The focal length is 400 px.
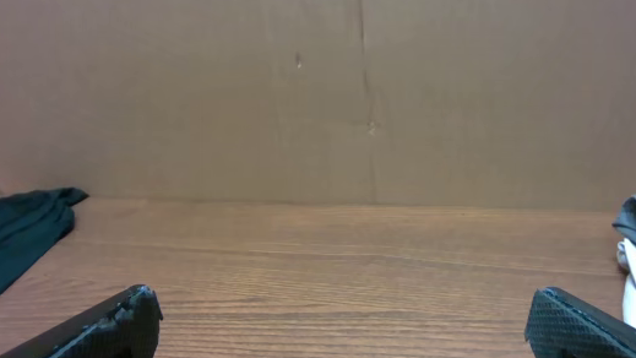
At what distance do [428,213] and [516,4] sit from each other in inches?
12.42

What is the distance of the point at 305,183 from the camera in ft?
2.225

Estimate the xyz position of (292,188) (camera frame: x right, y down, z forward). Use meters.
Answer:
(-0.043, 0.015, 0.689)

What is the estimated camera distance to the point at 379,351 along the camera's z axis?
0.367 meters

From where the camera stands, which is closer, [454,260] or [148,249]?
[454,260]

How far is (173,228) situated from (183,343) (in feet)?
0.917

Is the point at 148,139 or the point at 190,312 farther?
the point at 148,139

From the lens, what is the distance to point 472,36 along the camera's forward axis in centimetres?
51.2

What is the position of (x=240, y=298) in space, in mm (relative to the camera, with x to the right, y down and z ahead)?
(-87, 136, 465)

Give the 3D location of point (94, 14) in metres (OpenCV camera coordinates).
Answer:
(-0.354, -0.263, 0.640)

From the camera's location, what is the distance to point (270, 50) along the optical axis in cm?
59.5

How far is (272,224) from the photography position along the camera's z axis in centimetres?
63.0

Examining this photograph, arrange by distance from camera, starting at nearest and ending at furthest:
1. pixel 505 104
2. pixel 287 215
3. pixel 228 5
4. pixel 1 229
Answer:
pixel 505 104 → pixel 228 5 → pixel 287 215 → pixel 1 229

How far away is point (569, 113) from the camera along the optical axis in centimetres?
51.9

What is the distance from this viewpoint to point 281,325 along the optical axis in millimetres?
415

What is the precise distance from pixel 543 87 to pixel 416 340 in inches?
14.78

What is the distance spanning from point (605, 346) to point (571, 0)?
539 mm

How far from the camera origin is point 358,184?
65.3cm

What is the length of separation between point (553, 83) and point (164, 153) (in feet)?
2.088

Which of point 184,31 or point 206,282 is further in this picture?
point 184,31

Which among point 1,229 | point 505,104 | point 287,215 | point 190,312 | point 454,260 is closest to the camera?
point 190,312

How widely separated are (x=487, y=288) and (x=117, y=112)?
657mm

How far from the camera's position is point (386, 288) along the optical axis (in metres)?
0.450
